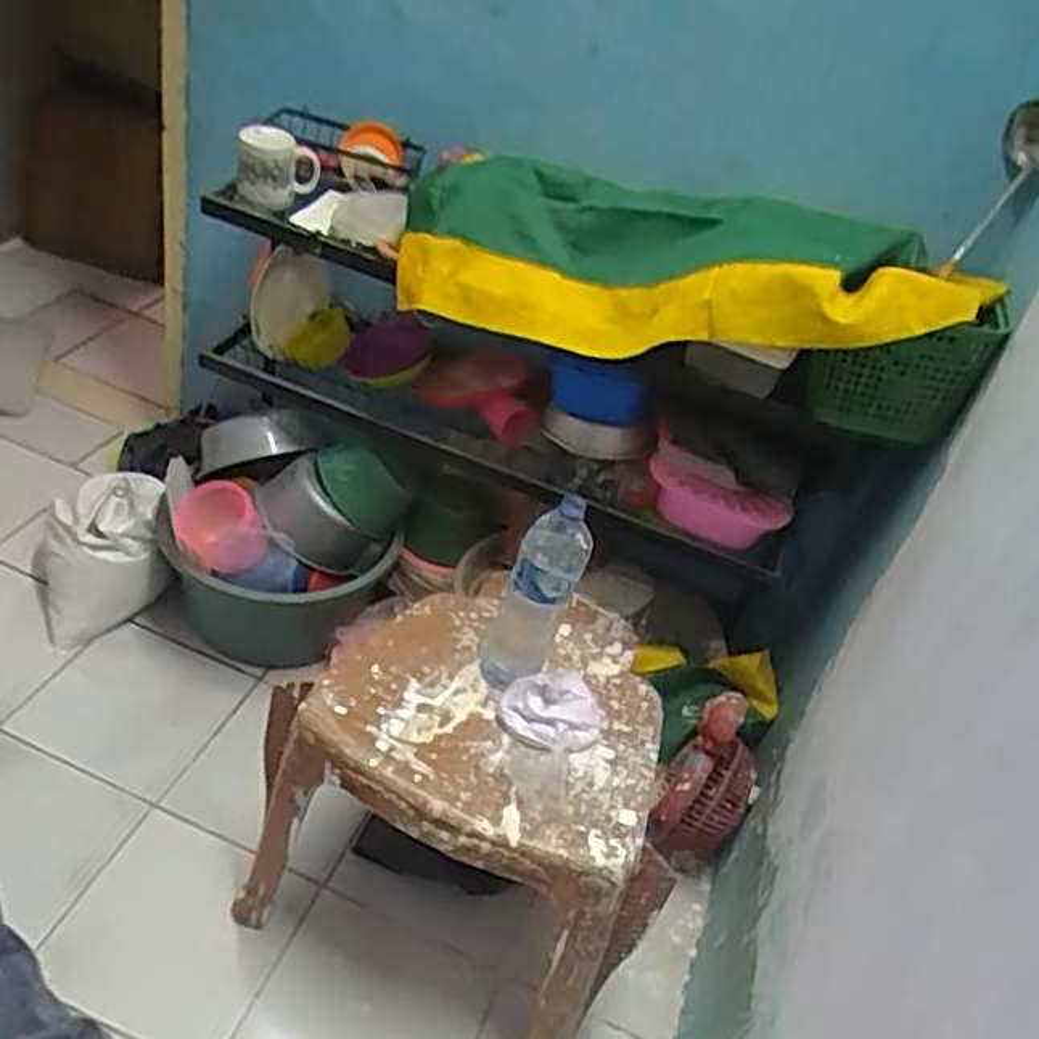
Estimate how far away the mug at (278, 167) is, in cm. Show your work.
Edge pixels: (274, 125), (274, 214)
Physical span ≈ 13.3 cm
Apparent span = 214 - 125 = 89 px
Focal length ≈ 960 px
Depth = focal length * physical span / apparent span = 960 * 13.3 / 89 = 143.5 cm
